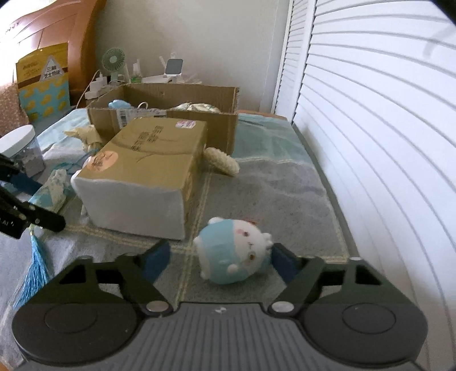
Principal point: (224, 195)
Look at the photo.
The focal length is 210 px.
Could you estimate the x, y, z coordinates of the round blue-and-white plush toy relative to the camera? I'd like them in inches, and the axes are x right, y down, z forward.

(0.3, 1.3, 5.3)

